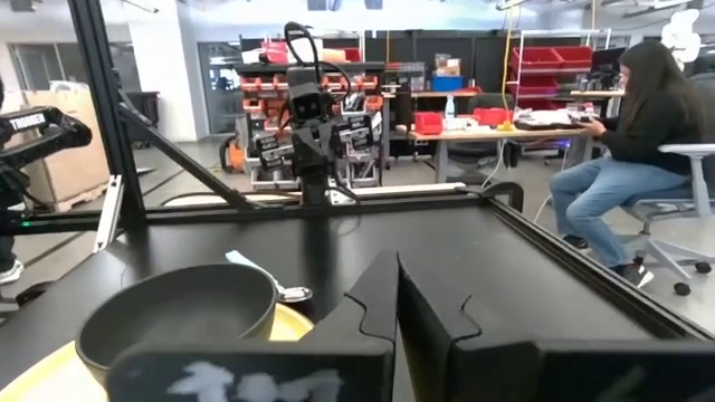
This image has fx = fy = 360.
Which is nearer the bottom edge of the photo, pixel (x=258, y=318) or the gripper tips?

pixel (x=258, y=318)

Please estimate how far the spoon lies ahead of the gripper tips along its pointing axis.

11.2 inches

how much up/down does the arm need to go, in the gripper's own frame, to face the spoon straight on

down by 8.3 inches

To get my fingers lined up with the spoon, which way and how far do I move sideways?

left by 3.7 inches

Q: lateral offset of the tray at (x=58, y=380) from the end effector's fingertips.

left by 10.7 inches

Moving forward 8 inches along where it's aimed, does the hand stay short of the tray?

no

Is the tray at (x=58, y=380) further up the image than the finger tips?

no

